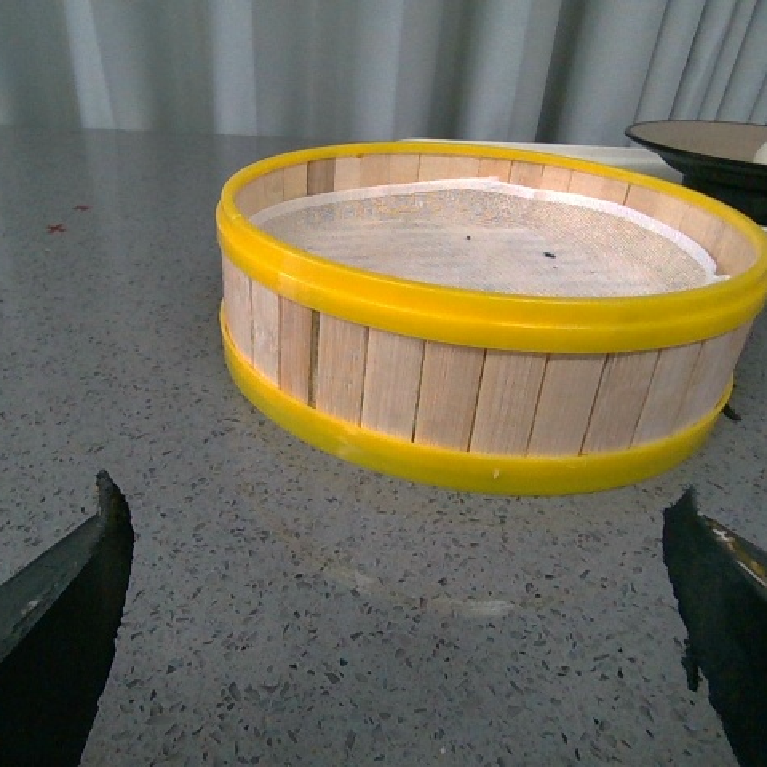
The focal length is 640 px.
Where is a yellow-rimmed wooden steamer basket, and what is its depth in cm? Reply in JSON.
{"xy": [425, 382], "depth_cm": 18.9}
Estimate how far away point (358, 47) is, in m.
0.67
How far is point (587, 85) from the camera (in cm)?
68.3
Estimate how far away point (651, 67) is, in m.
0.66
